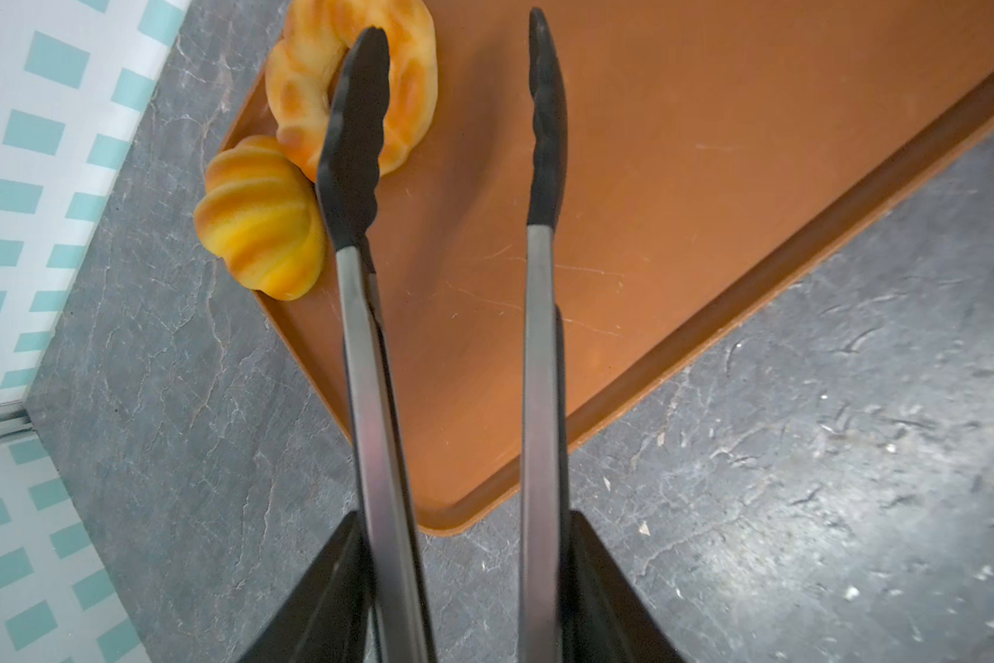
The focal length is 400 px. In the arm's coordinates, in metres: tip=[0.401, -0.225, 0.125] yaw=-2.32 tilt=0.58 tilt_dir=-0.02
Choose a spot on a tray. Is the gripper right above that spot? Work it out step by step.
Tray: at (770, 99)
Spot straight below the gripper: (460, 539)
Gap right in the image: about 0.087 m
Gap up in the image: about 0.124 m
Image right, in the arm's axes = (cos(yaw), sin(yaw)) = (cos(-2.32), sin(-2.32)) = (-0.681, -0.732)
Image up, in the arm's axes = (-sin(yaw), cos(yaw)) = (0.732, -0.681)
Move = gap right * image right + gap up * image up = 0.087 * (-0.681, -0.732) + 0.124 * (0.732, -0.681) = (0.032, -0.148) m
New position = tip + move = (0.401, -0.225) + (0.032, -0.148) = (0.433, -0.373) m
Distance to move = sqrt(0.032^2 + (-0.148)^2) = 0.151 m
Lined up (within 0.02 m)? 0.151 >= 0.02, so no
